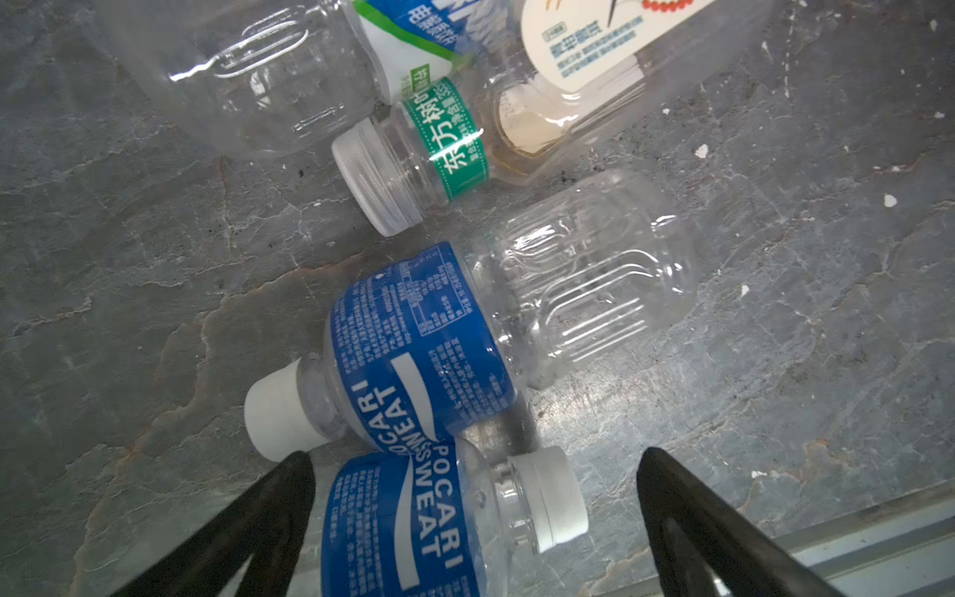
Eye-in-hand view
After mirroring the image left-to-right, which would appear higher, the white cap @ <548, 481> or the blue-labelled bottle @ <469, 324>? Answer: The blue-labelled bottle.
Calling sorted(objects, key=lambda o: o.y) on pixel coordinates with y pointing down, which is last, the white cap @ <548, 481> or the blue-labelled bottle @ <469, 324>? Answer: The white cap.
